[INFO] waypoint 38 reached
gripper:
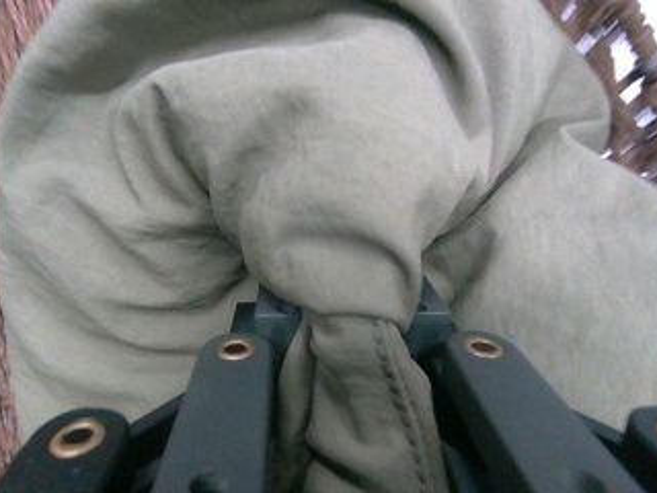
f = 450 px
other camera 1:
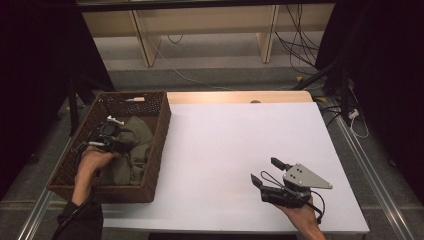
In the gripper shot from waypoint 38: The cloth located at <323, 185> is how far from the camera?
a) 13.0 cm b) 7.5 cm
b)
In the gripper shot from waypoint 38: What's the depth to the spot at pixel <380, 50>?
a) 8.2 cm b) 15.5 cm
a)
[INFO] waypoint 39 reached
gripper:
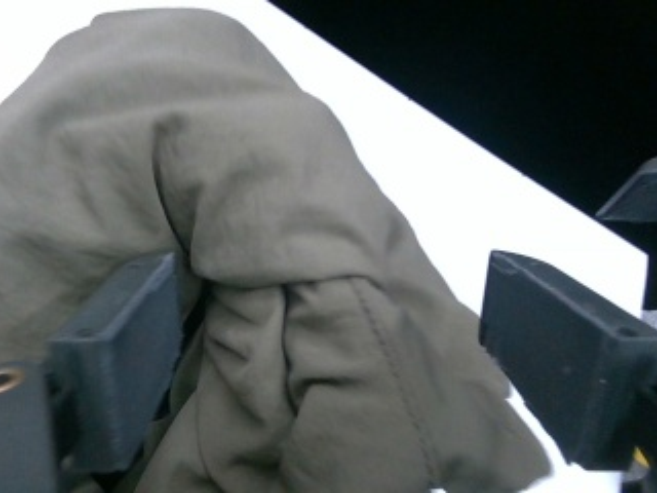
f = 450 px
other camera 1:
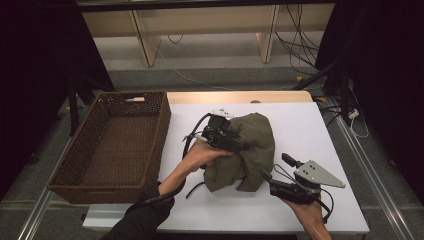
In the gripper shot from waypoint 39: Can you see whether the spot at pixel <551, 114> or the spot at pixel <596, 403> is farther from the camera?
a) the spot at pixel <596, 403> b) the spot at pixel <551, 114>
b)
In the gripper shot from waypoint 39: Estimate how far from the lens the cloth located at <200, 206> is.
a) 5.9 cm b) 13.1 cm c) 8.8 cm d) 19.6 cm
c)
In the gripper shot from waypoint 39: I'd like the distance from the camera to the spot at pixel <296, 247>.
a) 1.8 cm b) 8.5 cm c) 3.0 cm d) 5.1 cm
b)
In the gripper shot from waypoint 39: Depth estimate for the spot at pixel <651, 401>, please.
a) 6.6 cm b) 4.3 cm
a)
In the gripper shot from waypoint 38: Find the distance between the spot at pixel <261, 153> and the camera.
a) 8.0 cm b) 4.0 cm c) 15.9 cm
a)
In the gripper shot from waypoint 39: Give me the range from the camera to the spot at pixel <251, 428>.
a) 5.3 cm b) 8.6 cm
b)
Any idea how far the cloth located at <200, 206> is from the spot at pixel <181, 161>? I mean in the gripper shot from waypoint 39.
1.0 cm
